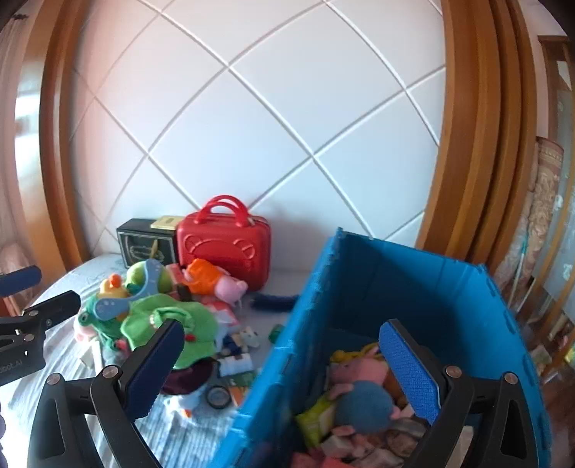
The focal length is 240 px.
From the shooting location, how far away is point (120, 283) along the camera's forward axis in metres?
0.50

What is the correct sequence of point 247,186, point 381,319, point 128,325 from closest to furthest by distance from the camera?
point 128,325
point 381,319
point 247,186

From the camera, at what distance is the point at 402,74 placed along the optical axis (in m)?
0.57

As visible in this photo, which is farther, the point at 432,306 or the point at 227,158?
the point at 227,158

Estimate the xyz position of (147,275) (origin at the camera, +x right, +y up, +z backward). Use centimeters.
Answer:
(-36.8, -10.5, -53.3)

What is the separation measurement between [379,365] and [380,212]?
551 mm

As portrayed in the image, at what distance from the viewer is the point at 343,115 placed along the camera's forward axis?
665 millimetres

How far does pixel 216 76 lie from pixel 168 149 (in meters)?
0.27

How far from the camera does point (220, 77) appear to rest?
0.58 metres

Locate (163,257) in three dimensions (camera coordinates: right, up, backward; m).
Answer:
(-0.424, -0.076, -0.720)

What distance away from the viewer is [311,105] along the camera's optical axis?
25.96 inches

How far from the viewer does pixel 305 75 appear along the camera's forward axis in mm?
619

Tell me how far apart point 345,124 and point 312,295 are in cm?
59.0

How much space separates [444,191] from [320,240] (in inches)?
18.63

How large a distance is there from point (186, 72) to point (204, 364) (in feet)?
2.59

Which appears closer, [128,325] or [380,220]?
[128,325]

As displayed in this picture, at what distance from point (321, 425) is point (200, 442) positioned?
235mm

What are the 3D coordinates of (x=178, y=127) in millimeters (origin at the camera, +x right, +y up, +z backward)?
(-327, 335, -613)

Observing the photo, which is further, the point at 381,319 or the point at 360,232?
the point at 360,232

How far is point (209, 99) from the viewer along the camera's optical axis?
0.61 m

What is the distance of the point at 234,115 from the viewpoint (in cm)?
64.8

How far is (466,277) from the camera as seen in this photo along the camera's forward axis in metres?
0.43

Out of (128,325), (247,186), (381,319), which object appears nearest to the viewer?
(128,325)
